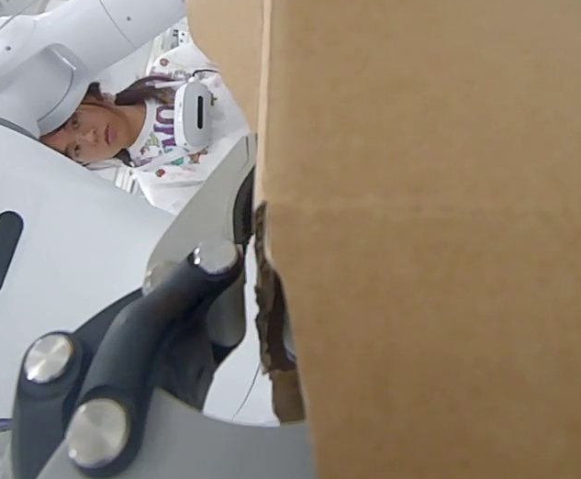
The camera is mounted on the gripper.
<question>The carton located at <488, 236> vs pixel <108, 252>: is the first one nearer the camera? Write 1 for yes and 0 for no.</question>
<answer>1</answer>
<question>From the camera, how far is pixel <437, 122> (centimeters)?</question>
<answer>approximately 6.7cm</answer>
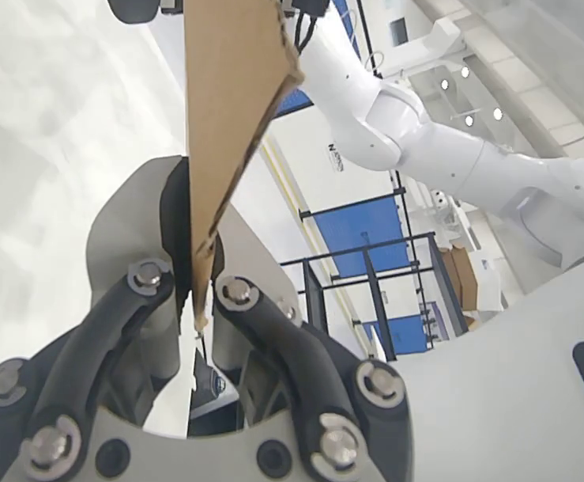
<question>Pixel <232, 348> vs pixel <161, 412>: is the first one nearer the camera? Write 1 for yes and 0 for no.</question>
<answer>1</answer>
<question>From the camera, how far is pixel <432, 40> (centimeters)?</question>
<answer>approximately 553.8cm</answer>
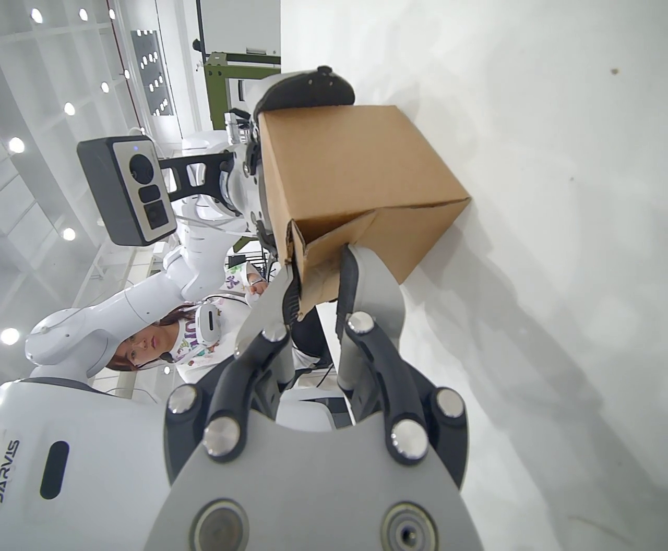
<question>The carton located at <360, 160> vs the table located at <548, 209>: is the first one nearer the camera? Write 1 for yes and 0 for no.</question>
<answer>0</answer>
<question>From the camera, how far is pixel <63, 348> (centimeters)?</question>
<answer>approximately 41.0cm</answer>
